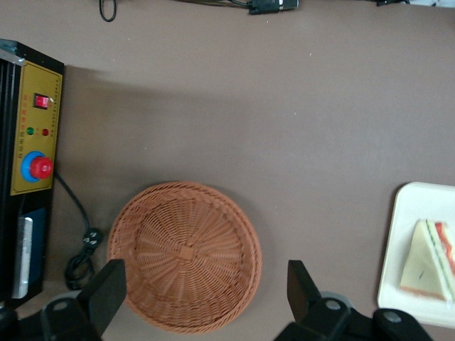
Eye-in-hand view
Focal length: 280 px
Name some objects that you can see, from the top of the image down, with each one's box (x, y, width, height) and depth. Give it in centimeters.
- black cable connector: [54, 172, 49, 118]; 58.9 cm
- brown wicker basket: [108, 182, 154, 151]; 54.9 cm
- white rectangular plate: [378, 183, 77, 145]; 51.6 cm
- sandwich: [400, 220, 55, 82]; 51.9 cm

